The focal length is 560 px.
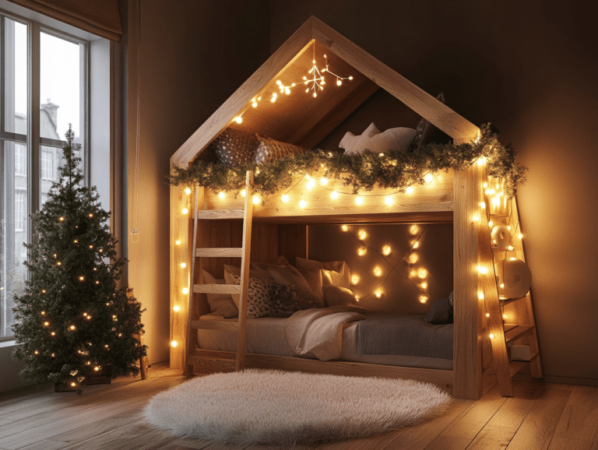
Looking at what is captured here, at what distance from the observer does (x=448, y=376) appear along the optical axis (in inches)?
122

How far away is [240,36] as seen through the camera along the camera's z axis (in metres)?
4.86

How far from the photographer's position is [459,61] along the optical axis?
408 centimetres

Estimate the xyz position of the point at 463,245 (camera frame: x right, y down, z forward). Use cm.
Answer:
(90, 11, 304)

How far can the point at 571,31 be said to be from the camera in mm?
3660

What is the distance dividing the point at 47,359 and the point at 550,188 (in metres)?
3.27

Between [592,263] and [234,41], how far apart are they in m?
3.30

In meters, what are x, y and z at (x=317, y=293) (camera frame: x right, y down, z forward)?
(0.14, 0.53, 4.24)

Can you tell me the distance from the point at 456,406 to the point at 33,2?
3235mm

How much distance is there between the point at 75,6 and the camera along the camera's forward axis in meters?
3.42

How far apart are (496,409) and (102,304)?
2226 mm

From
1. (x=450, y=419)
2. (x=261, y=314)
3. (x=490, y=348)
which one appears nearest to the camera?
(x=450, y=419)

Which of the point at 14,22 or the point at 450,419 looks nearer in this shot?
the point at 450,419

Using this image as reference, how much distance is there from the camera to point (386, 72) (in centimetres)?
322

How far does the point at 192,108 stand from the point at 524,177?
2.48 m

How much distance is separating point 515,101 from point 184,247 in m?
2.49

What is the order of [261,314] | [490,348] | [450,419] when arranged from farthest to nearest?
[261,314]
[490,348]
[450,419]

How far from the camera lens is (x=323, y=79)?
3955 mm

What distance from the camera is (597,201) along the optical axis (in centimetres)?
353

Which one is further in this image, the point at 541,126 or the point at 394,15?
the point at 394,15

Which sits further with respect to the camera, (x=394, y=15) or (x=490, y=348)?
(x=394, y=15)

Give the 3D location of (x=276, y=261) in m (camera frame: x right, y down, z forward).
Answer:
(-0.18, 0.30, 4.54)

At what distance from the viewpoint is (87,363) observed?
3.15m
